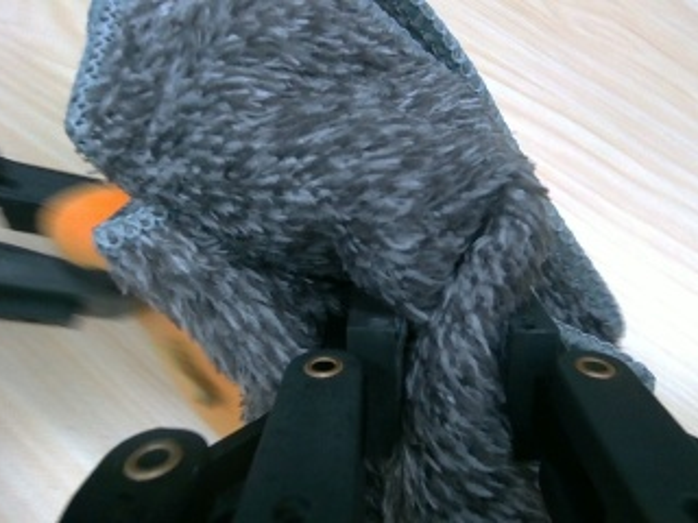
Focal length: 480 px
Question: distance camera the grey fuzzy cloth at pixel (302, 173)
Answer: In this image, the depth of the grey fuzzy cloth at pixel (302, 173) is roughly 7.9 centimeters.

Question: Estimate the depth separation of point (620, 227) relative to point (105, 125).
Answer: The front-to-back separation from point (105, 125) back to point (620, 227) is 12.5 centimeters.

Question: Next: depth of point (686, 25) minus depth of point (360, 229).
Answer: Relative to the camera, point (686, 25) is deeper than point (360, 229) by 17.4 centimeters.

Question: Depth check: is point (5, 99) in front of point (369, 219) from the camera's point of view? Answer yes or no.
Answer: no

Question: Let me check the distance from the grey fuzzy cloth at pixel (302, 173) to point (620, 227).
Answer: The grey fuzzy cloth at pixel (302, 173) and point (620, 227) are 19.2 centimeters apart.

Question: Need depth of point (666, 134) from the camera.
Answer: From the viewpoint of this photo, point (666, 134) is 23.0 centimeters away.

Question: need distance point (686, 25) to point (360, 229)
Answer: The 3D distance between point (686, 25) and point (360, 229) comes to 29.0 centimeters.

